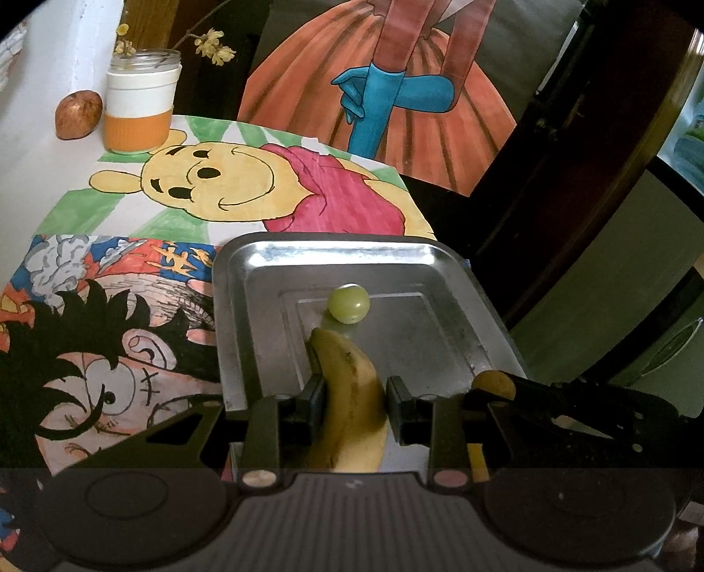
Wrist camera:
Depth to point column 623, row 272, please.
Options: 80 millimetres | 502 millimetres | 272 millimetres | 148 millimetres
502 millimetres
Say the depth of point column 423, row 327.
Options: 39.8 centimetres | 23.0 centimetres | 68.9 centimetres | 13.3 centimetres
23.0 centimetres
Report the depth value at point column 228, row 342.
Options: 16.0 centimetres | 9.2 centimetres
16.0 centimetres
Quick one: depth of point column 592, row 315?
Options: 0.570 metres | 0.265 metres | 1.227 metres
0.570 metres
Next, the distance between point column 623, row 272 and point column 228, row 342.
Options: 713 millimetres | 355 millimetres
713 millimetres
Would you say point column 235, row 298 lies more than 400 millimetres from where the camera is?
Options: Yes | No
No
